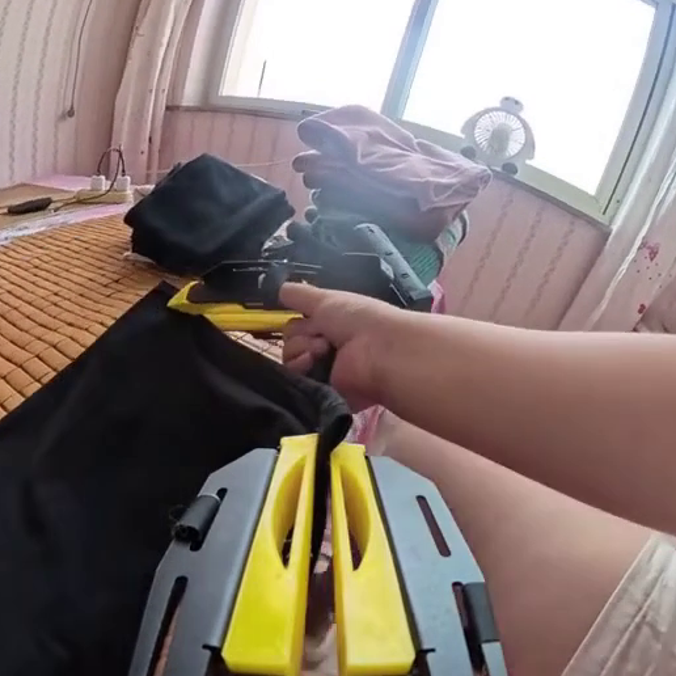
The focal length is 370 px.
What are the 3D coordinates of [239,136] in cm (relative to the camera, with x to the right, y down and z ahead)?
(-52.1, -112.7, 188.3)

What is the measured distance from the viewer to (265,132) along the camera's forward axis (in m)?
1.839

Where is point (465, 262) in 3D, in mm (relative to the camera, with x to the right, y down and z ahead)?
(570, -357, 1630)

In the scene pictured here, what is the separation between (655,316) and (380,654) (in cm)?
173.9

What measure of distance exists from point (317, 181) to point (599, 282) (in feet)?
4.076

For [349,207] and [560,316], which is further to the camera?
[560,316]

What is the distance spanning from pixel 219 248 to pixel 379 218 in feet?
0.984

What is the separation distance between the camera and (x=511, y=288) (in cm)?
156.4

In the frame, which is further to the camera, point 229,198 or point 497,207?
point 497,207

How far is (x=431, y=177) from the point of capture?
656 mm

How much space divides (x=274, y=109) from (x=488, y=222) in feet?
4.055

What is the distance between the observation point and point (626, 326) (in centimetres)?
123.2

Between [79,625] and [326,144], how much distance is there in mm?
813

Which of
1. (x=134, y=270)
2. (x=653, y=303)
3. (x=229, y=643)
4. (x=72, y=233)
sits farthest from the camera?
(x=653, y=303)

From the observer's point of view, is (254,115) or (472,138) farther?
(254,115)

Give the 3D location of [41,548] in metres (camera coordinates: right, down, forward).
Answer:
(-0.208, 0.129, 0.174)

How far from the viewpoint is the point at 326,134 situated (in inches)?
27.59

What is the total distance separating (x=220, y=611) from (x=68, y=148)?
2611 mm

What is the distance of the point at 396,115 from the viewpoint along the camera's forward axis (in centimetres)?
170.6

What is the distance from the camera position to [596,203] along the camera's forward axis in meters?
1.504

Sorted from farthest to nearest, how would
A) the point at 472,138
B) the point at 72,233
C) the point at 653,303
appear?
the point at 472,138, the point at 653,303, the point at 72,233

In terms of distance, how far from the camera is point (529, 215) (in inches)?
58.46

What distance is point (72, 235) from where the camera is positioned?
0.807m
